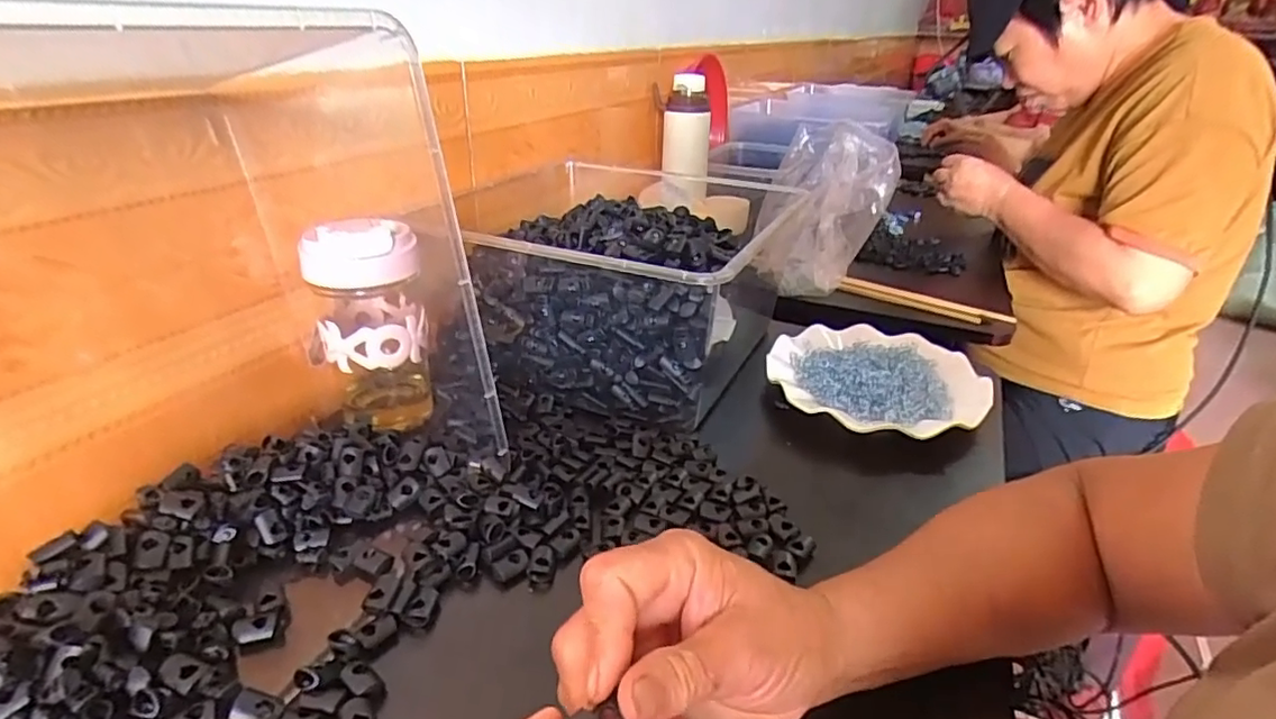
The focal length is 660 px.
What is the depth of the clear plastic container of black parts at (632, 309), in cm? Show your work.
Opposite edges: (456, 199), (803, 199)
Physical size ≈ 31.6 cm
Size in the image = 803 - 456 = 347 px
Depth = focal length · physical size / size in the image = 660 · 31.6 / 347 = 60.1 cm
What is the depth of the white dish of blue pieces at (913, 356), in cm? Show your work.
Opposite edges: (765, 360), (993, 403)
Physical size ≈ 20.4 cm
Size in the image = √((993 - 765)² + (403 - 360)²) = 232 px
Depth = focal length · physical size / size in the image = 660 · 20.4 / 232 = 58.0 cm
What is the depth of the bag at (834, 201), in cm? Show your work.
Opposite edges: (866, 126), (777, 293)
Physical size ≈ 22.3 cm
Size in the image = √((866 - 777)² + (293 - 126)²) = 189 px
Depth = focal length · physical size / size in the image = 660 · 22.3 / 189 = 77.9 cm
